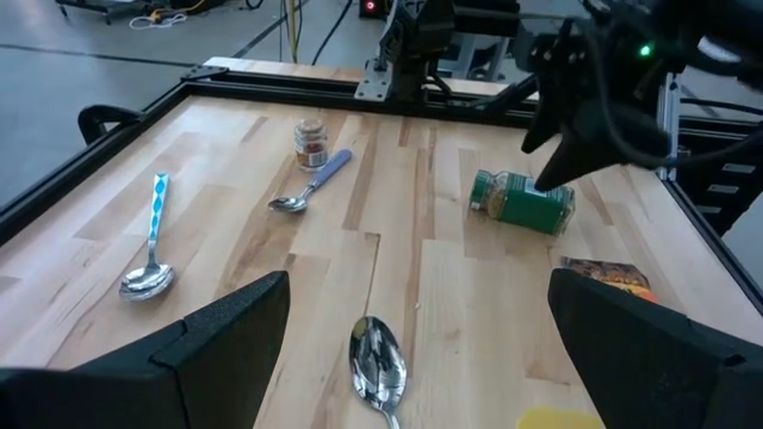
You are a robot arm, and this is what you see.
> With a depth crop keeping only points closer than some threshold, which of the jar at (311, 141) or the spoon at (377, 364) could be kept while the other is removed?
The spoon
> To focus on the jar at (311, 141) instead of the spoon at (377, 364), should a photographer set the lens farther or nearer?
Farther
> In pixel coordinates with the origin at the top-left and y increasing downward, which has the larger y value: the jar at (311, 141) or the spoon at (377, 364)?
The spoon
